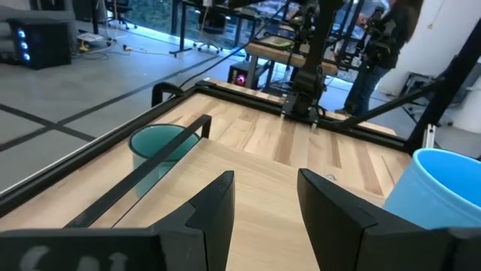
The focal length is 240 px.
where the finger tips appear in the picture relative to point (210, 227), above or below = above
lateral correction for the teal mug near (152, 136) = left
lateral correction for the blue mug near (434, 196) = right
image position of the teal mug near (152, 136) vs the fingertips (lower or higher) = higher
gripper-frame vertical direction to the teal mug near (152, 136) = down
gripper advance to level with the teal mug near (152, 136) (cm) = 29
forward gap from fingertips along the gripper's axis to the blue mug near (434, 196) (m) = 0.03
